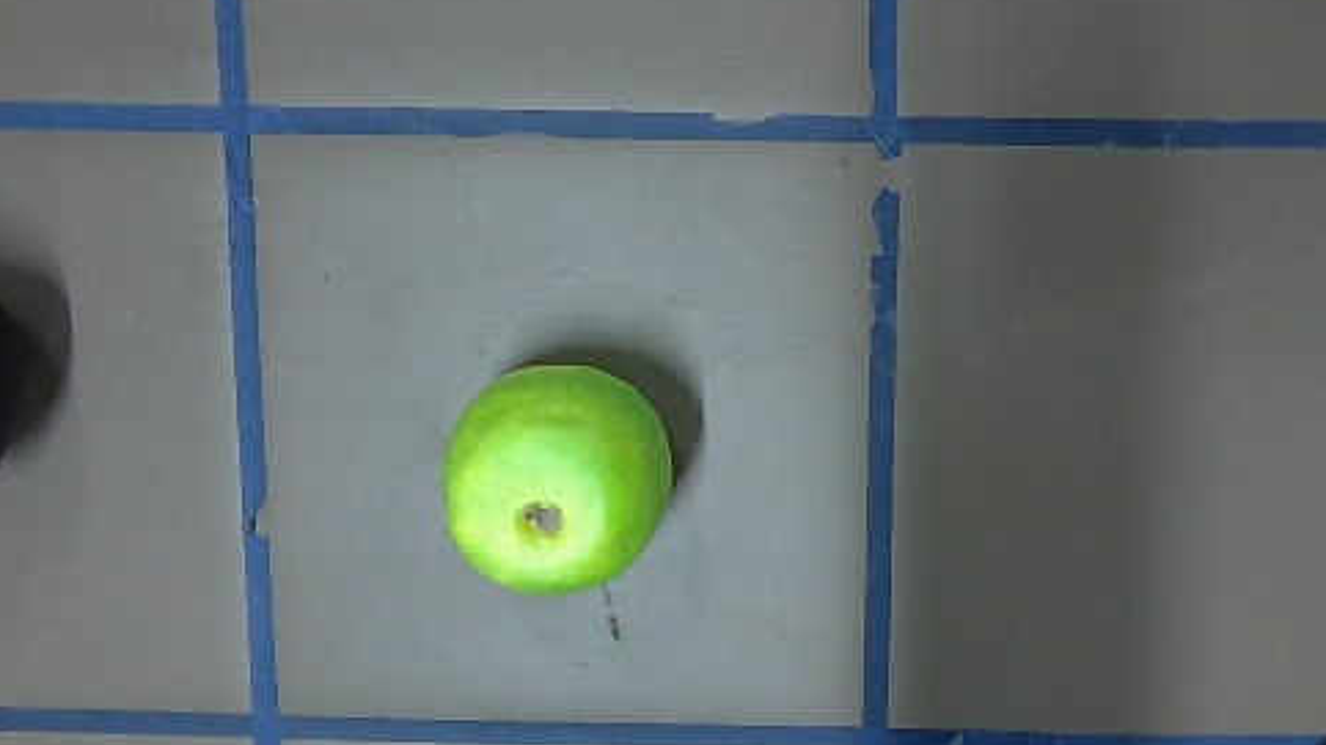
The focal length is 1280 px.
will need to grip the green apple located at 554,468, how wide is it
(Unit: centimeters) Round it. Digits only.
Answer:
8
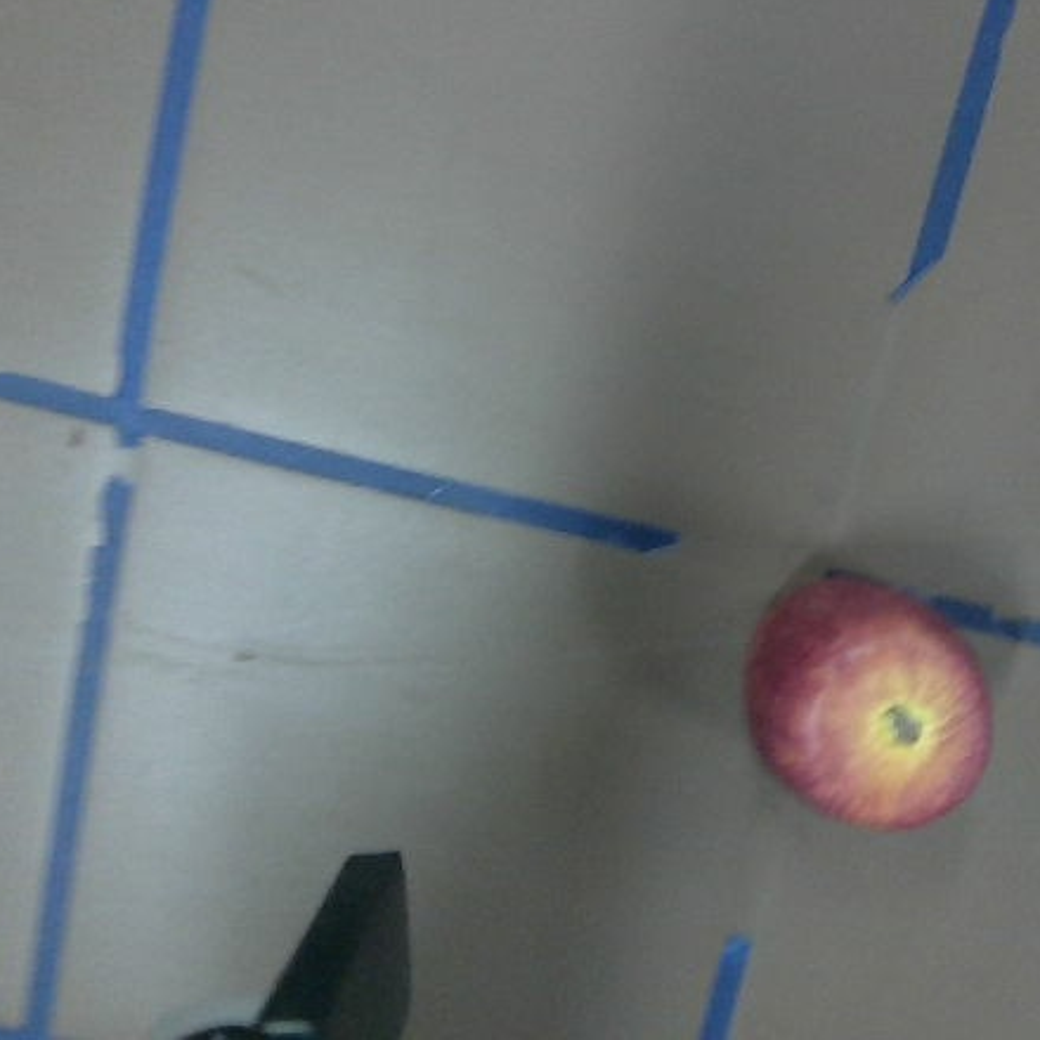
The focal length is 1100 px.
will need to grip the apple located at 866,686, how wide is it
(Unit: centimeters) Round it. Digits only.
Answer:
7
